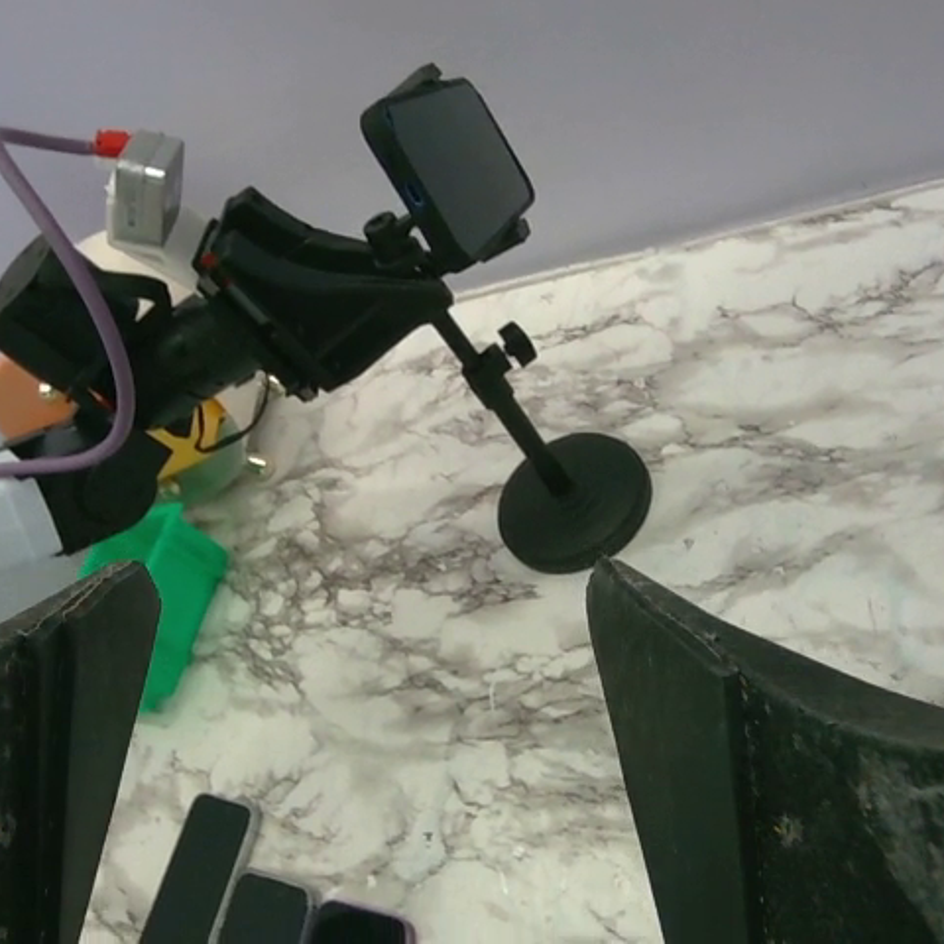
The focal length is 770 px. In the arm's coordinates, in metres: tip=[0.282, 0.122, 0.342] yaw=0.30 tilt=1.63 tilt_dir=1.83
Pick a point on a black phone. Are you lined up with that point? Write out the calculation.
Black phone: pixel (433, 132)
Going straight down, the gripper lands at: (770, 943)
Error right in the picture ≈ 0.014 m, after correcting for the viewing angle (in raw pixels, the point is left of the landing spot)
Error up in the picture ≈ 0.244 m
Picture right, in the arm's axes = (cos(yaw), sin(yaw)) = (cos(0.30), sin(0.30)) = (0.955, 0.296)
Picture up, in the arm's axes = (-sin(yaw), cos(yaw)) = (-0.296, 0.955)
Move = error right * picture right + error up * picture up = 0.014 * (0.955, 0.296) + 0.244 * (-0.296, 0.955) = (-0.059, 0.237) m
Goal = tip + move = (0.282, 0.122) + (-0.059, 0.237) = (0.223, 0.359) m
Distance to move = sqrt((-0.059)^2 + 0.237^2) = 0.244 m
Lined up (within 0.02 m)? 0.244 >= 0.02, so no
